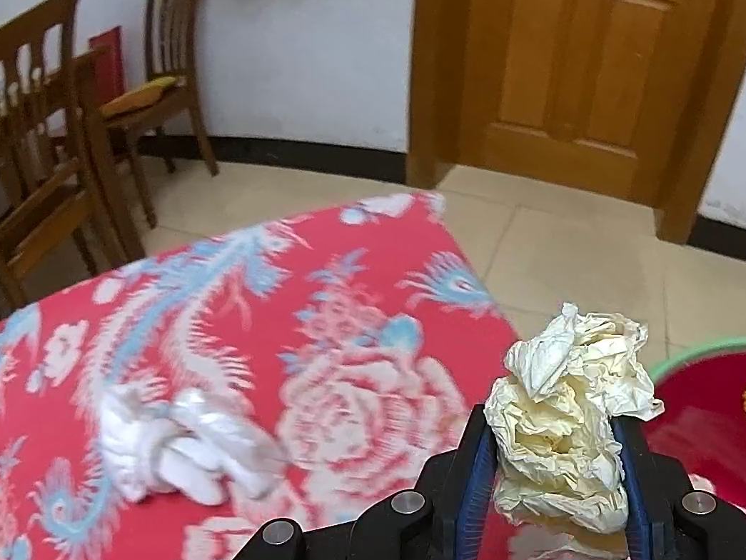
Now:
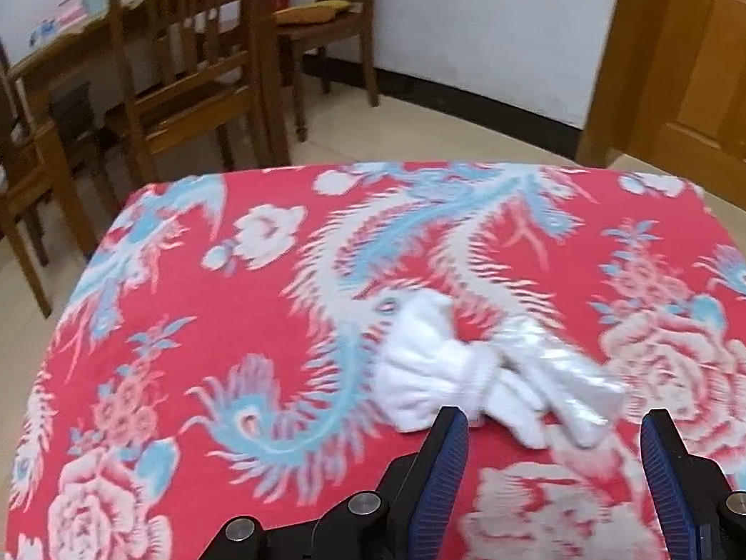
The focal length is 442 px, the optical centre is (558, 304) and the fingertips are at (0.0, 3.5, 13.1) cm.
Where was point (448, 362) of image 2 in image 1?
[129, 441]
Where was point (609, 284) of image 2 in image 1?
[300, 331]
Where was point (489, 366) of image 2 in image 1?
[151, 440]
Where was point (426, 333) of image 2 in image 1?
[114, 420]
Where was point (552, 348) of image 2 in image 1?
[208, 413]
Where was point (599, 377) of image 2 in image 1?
[236, 434]
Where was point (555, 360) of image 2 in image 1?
[210, 423]
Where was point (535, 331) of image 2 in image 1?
[195, 401]
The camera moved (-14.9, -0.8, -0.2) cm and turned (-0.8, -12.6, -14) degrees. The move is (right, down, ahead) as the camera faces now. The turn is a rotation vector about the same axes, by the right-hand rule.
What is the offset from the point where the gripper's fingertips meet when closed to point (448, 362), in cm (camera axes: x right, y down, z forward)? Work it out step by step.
Match in image 1: (129, 441)
Lens distortion: too large to triangulate
Depth ≈ 18.3 cm
Right of the camera = (x - centre x) * depth / focal length = (448 - 558) * 18.3 / 442 = -4.6 cm
Down from the camera = (y - centre y) * depth / focal length = (362 - 304) * 18.3 / 442 = 2.4 cm
From the fingertips = (right, down, depth) - fingertips = (-4.6, 2.4, 18.3) - (0.0, 3.5, 13.1) = (-4.6, -1.1, 5.2) cm
Would the fingertips close on that exact spot? no
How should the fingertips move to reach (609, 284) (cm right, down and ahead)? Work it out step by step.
Match in image 1: (300, 331)
Lens distortion: too large to triangulate
Depth ≈ 29.8 cm
Right of the camera = (x - centre x) * depth / focal length = (609 - 558) * 29.8 / 442 = 3.4 cm
Down from the camera = (y - centre y) * depth / focal length = (284 - 304) * 29.8 / 442 = -1.3 cm
From the fingertips = (right, down, depth) - fingertips = (3.4, -1.3, 29.8) - (0.0, 3.5, 13.1) = (3.4, -4.8, 16.7) cm
Would the fingertips close on that exact spot? no
